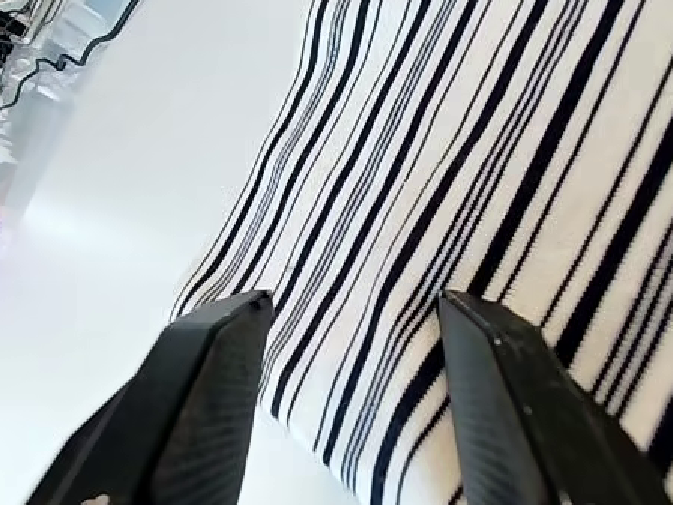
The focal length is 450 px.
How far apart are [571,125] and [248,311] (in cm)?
8.0

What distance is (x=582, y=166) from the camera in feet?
0.306

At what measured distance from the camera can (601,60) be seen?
100 millimetres

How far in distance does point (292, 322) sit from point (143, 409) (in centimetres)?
7.6

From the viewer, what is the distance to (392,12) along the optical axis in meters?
0.161

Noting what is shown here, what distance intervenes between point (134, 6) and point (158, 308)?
342 millimetres

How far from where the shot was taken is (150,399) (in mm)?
61

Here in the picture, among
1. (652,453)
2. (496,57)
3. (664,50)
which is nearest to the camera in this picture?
(652,453)

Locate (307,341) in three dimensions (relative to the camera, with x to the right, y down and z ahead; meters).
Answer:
(-0.008, 0.025, 0.127)

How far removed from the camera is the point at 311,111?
0.569ft

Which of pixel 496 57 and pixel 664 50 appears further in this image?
pixel 496 57

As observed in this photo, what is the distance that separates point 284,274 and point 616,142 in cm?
9.7

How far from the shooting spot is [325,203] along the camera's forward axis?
0.147 m

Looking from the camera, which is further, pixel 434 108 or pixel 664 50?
pixel 434 108

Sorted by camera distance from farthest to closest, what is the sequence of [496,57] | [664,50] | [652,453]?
[496,57] → [664,50] → [652,453]

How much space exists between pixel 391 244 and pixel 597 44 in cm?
6.5

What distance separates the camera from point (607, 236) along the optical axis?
8.4 centimetres

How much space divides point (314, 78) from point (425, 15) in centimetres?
4.9

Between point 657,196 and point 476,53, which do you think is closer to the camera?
point 657,196

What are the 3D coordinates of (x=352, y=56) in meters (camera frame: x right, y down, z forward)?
(0.006, -0.070, 0.168)

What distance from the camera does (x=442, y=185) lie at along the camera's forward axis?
0.116 meters

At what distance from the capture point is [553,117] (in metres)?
0.102

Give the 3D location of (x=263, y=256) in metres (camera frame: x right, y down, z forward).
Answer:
(-0.025, 0.002, 0.159)
